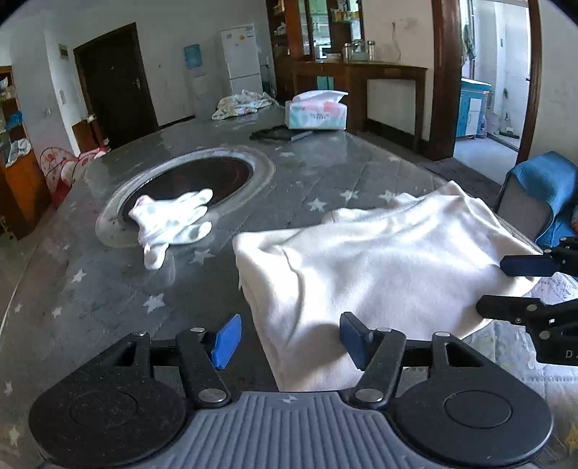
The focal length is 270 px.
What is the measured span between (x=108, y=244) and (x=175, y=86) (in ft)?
13.588

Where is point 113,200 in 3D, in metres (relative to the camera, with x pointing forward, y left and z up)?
(0.413, 0.331, 0.098)

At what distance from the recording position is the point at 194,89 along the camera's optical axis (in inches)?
130.64

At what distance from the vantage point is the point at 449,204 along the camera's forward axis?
0.832 ft

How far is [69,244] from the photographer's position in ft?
1.064

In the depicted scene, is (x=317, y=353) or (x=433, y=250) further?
(x=433, y=250)

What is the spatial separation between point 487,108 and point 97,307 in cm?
382.2

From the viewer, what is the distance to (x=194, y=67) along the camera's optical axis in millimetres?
3118

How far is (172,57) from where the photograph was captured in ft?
9.561

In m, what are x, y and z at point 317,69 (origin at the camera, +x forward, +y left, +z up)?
(1.580, -0.187, 1.315)

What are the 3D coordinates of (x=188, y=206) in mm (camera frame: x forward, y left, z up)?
(306, 125, 56)

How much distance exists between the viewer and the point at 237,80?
3197mm

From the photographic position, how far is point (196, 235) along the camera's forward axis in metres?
0.278

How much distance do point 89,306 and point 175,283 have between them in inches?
4.33

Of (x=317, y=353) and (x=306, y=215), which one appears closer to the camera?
(x=317, y=353)

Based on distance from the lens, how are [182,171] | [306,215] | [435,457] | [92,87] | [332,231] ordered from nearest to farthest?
1. [435,457]
2. [332,231]
3. [306,215]
4. [182,171]
5. [92,87]

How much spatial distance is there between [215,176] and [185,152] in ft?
0.631

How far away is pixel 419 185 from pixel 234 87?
3.825m

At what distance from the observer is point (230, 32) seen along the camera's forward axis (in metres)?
2.688

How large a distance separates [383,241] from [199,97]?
4.246 m

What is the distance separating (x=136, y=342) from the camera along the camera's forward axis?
8.2 centimetres

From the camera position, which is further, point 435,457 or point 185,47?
point 185,47

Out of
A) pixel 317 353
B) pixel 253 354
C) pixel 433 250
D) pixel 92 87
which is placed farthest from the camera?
pixel 92 87
